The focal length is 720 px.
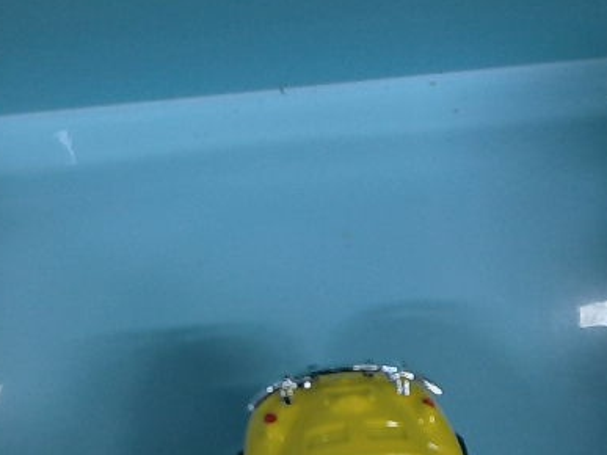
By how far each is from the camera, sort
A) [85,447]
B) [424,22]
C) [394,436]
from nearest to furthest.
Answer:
1. [394,436]
2. [424,22]
3. [85,447]

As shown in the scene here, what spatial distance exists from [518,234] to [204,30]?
0.350 feet

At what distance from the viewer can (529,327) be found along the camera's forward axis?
0.21 metres

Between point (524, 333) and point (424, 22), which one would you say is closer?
point (424, 22)

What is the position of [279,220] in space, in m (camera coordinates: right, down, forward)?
(-0.007, -0.002, 0.212)

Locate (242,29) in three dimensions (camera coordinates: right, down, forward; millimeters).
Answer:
(-14, -46, 170)

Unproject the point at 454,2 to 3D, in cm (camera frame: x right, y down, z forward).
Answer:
(3.4, -5.1, 16.7)

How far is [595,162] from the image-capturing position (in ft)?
0.70

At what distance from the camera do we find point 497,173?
21.3 cm

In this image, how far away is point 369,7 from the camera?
0.542 ft

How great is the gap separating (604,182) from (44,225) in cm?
16.4

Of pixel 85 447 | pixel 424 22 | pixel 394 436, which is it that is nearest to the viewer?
pixel 394 436

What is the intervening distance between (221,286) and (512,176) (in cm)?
9.1

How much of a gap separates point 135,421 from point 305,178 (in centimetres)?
8.7

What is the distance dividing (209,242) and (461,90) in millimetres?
86

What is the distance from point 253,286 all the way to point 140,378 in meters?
0.04

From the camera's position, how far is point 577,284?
0.21 meters

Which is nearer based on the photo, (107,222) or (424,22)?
(424,22)

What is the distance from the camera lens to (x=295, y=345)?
210 millimetres

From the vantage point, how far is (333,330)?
21.0cm

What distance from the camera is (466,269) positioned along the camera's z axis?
0.21 metres

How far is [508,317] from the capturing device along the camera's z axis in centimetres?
21.0
